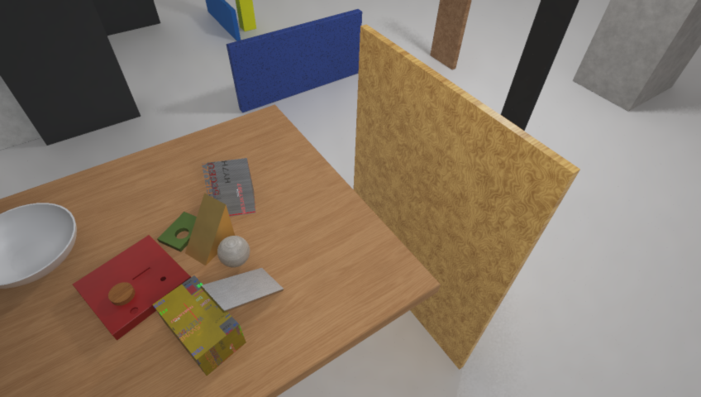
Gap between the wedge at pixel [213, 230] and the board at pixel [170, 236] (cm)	0.9
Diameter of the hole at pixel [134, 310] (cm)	1.3
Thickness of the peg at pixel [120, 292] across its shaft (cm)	3.8
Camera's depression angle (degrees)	48
